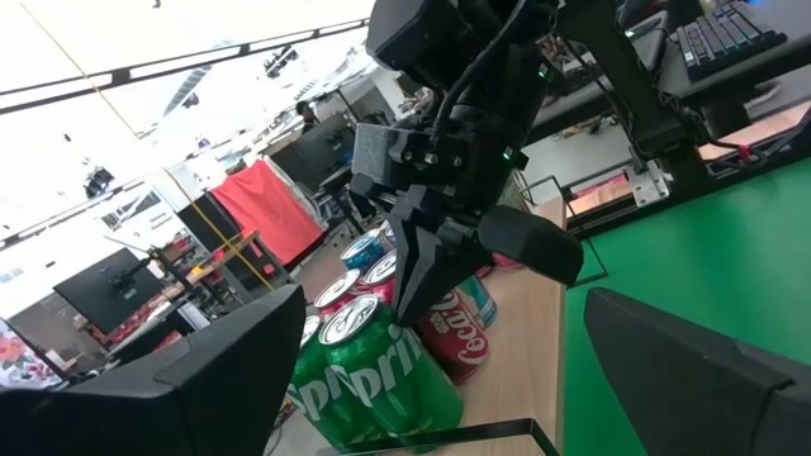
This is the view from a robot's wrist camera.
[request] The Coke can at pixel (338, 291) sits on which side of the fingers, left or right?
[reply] left
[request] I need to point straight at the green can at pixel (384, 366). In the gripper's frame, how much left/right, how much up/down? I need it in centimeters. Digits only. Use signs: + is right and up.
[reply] [-2.8, -13.2]
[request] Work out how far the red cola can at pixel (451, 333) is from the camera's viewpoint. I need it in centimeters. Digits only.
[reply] 34.9
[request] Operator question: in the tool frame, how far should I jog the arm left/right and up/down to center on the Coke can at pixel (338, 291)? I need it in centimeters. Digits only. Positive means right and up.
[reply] [-7.6, -12.7]
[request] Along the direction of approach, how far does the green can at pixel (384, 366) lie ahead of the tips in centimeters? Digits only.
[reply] 14.2
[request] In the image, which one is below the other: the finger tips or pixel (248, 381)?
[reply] pixel (248, 381)
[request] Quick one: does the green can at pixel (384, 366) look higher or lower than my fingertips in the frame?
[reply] lower
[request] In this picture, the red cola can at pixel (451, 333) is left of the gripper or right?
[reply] right
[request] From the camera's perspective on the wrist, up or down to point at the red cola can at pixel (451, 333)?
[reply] down
